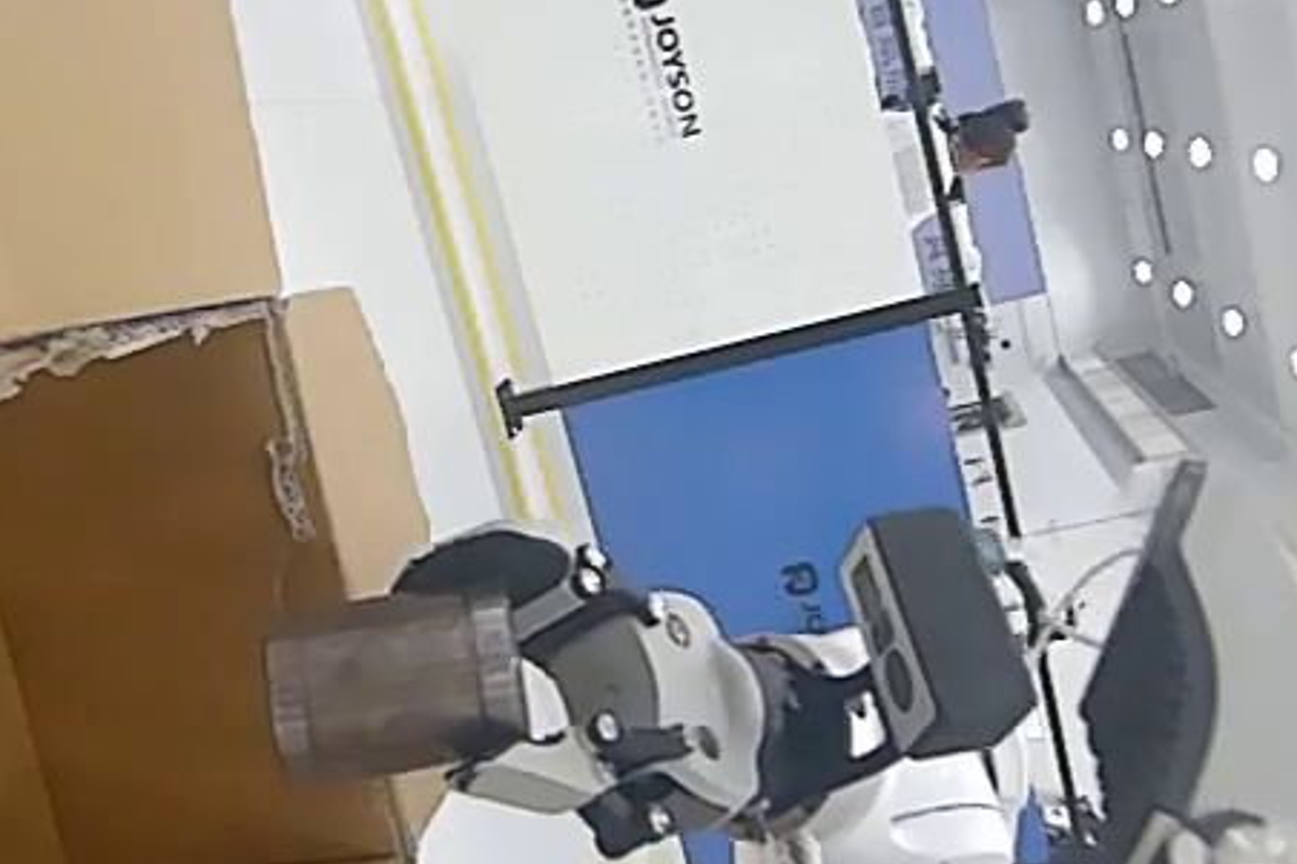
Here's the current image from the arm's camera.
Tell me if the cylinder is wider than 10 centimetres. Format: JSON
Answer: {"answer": false}
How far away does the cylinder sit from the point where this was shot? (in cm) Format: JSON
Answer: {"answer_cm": 37.6}
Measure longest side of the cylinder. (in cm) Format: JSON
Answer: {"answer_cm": 7.0}
